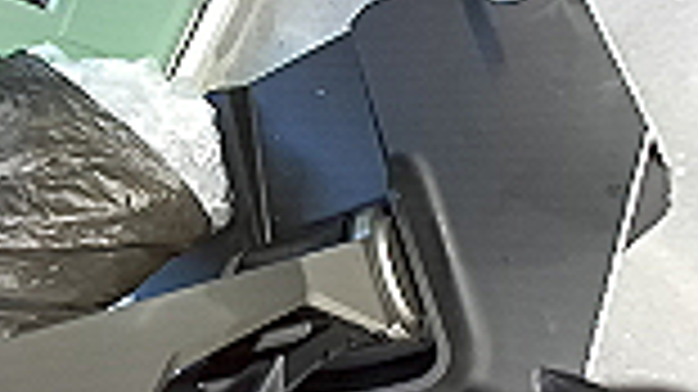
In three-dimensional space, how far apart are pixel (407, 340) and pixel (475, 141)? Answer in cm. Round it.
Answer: 20
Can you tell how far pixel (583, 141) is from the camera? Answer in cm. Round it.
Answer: 36
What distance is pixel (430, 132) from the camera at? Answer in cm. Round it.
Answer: 41
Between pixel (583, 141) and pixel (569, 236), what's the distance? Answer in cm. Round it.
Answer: 9
